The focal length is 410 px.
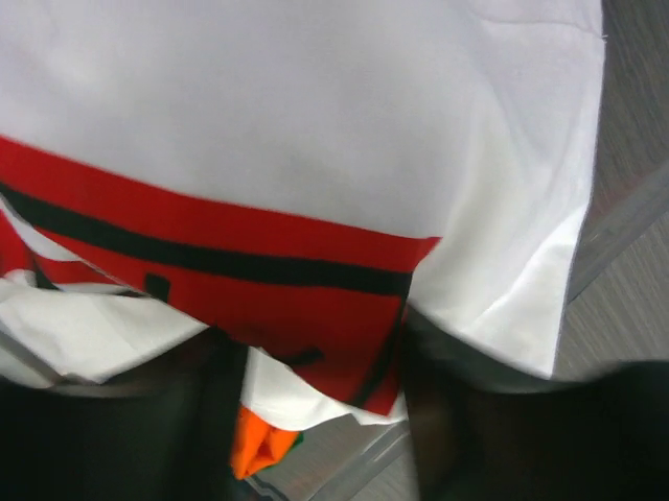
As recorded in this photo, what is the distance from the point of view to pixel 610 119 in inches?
10.46

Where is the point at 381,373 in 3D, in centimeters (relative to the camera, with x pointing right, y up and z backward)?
(1.4, -3.8, -12.9)

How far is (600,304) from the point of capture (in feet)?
1.04

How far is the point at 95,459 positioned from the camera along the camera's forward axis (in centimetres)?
5.1

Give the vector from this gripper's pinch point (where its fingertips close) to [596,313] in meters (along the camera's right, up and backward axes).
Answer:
(0.209, -0.030, -0.171)

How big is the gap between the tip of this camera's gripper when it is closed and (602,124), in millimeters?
237

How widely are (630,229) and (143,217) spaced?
325mm

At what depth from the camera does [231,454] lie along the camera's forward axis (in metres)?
0.11

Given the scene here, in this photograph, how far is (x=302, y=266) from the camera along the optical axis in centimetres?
12.3

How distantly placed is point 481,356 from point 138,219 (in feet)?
0.33

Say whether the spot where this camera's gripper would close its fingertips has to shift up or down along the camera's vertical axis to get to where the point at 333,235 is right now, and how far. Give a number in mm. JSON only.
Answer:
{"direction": "up", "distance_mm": 24}

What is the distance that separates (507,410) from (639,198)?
31.0cm

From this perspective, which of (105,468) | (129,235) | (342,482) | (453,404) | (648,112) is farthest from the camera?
(342,482)

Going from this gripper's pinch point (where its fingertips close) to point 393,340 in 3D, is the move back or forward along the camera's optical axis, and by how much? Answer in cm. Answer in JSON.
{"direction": "back", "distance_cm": 2.1}

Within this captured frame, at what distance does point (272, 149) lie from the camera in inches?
4.66

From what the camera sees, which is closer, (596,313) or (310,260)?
(310,260)

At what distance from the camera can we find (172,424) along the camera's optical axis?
0.218 feet

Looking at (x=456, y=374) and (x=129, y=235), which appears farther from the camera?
(x=129, y=235)

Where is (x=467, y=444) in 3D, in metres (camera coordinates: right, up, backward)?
(0.022, -0.032, -0.068)

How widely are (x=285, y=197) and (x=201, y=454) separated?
0.07 meters

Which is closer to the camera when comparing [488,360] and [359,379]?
[488,360]

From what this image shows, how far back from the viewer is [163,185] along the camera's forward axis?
120 millimetres

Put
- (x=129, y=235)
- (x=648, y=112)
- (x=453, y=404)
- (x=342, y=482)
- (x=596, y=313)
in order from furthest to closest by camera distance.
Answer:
1. (x=342, y=482)
2. (x=596, y=313)
3. (x=648, y=112)
4. (x=129, y=235)
5. (x=453, y=404)

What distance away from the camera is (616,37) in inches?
9.75

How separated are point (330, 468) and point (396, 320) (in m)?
0.27

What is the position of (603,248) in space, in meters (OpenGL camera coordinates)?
(0.198, 0.003, -0.300)

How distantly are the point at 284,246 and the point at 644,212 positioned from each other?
29.5 cm
